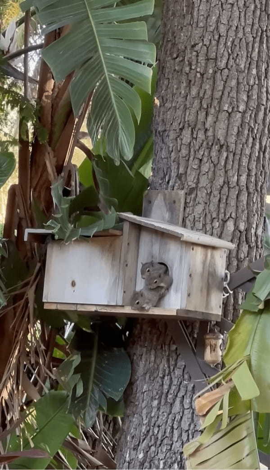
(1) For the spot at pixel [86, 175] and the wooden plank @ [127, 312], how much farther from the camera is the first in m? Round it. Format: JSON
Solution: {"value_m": 0.7}
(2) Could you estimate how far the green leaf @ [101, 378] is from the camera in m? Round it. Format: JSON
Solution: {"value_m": 2.4}
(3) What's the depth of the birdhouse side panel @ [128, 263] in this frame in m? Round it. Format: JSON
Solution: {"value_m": 2.2}
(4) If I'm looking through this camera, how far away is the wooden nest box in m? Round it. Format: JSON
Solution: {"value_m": 2.1}
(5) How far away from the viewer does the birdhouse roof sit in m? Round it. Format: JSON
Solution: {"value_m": 2.1}
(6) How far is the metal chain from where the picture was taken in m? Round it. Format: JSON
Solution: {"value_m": 2.2}
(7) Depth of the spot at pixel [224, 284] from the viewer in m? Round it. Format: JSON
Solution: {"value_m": 2.2}
